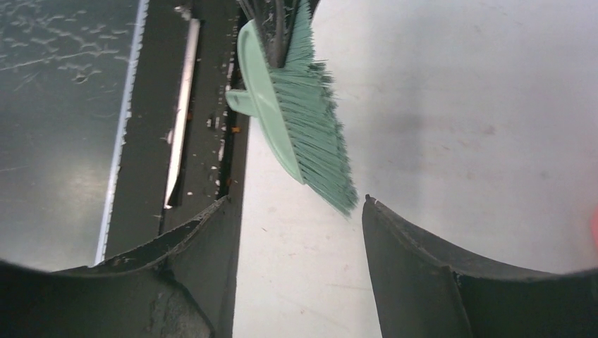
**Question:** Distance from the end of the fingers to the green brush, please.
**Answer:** 7.5 cm

